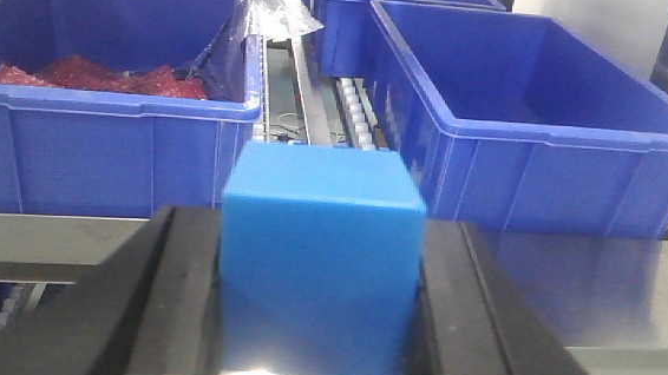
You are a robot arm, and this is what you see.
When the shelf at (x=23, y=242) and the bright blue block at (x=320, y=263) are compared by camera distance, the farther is the shelf.
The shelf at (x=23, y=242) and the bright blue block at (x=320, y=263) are 60.4 cm apart.
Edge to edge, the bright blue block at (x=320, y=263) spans 3.2 cm.
